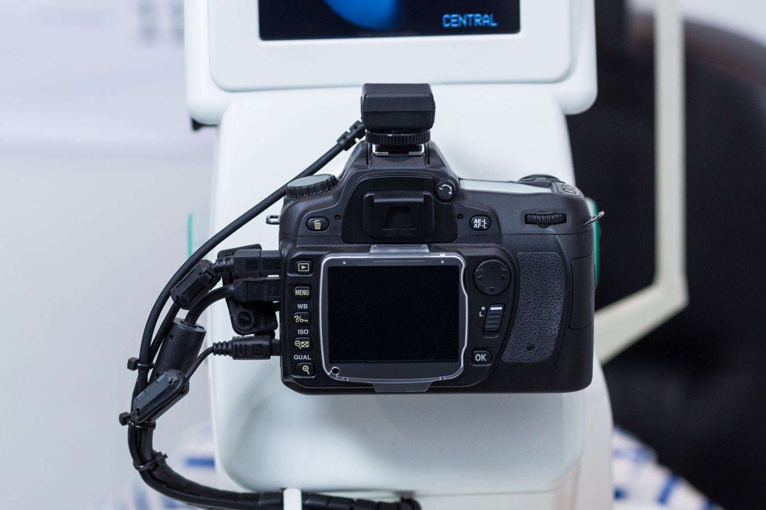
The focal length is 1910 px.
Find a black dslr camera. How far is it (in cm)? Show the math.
Position in the image: (432, 270)
Opposite edges: (282, 228), (590, 316)
Apparent span = sqrt((590 - 282)^2 + (316 - 228)^2) = 320 px
True span: about 13.1 cm
Depth = focal length * true span / apparent span = 1910 * 13.1 / 320 = 78.2 cm
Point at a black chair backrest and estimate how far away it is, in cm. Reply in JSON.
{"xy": [742, 266], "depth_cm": 146.7}
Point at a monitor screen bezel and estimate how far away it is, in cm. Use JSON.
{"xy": [398, 51], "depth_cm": 87.1}
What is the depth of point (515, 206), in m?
0.796
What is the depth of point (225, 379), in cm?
84.2
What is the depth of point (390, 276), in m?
0.775
